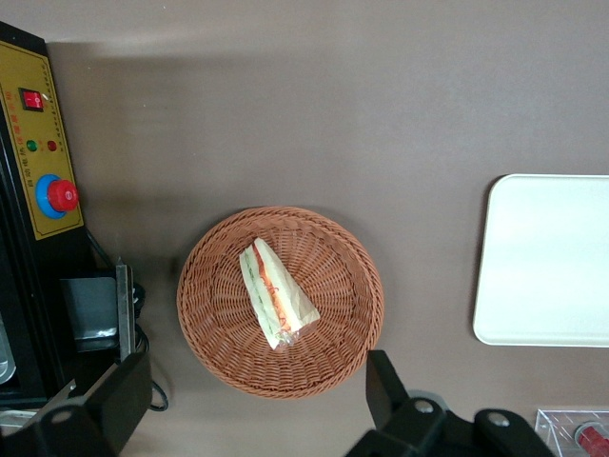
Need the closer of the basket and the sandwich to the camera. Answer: sandwich
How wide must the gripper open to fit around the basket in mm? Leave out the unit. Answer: 293
